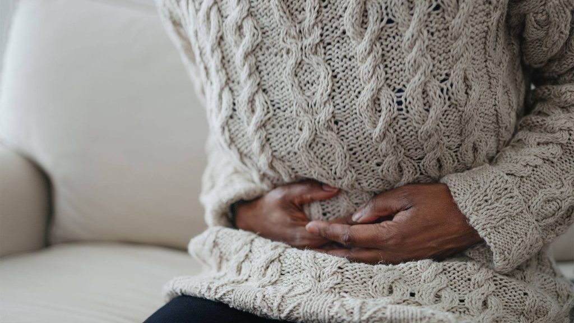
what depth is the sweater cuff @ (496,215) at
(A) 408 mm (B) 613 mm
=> B
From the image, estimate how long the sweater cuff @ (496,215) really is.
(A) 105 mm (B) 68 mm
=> A
